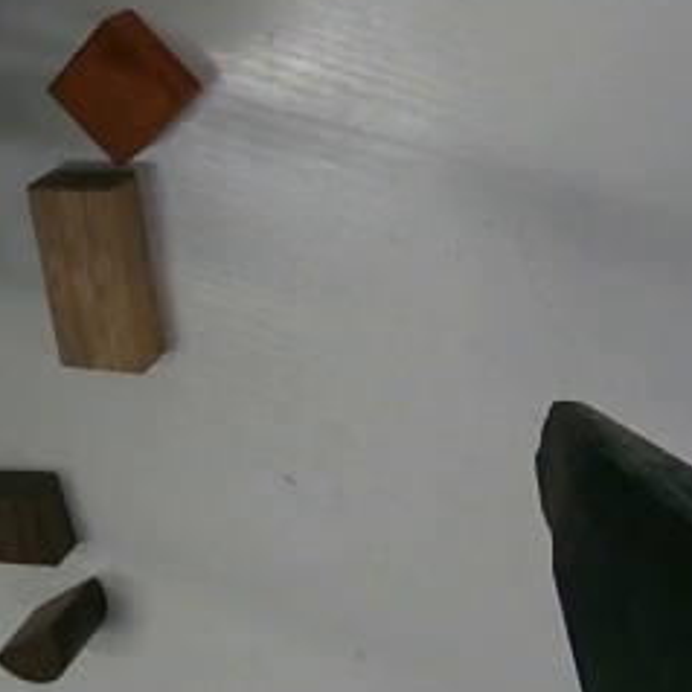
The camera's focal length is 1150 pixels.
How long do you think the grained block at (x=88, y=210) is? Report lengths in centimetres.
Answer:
Somewhere around 6.1 cm.
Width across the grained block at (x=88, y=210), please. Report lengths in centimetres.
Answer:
Close to 3.3 cm.
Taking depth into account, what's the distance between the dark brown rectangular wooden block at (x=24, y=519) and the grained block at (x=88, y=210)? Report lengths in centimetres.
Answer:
roughly 12.3 cm
